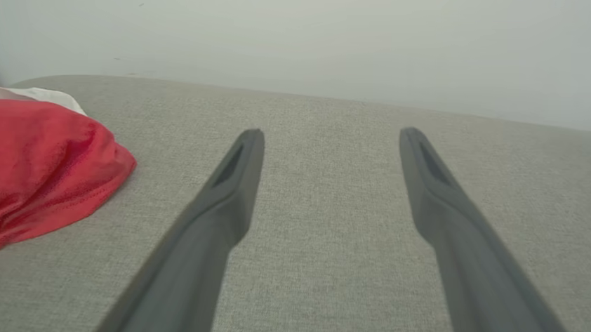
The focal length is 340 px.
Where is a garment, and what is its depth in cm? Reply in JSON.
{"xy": [13, 165], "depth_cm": 21.5}
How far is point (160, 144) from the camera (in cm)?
33.4
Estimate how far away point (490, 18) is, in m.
0.62
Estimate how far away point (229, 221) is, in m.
0.08
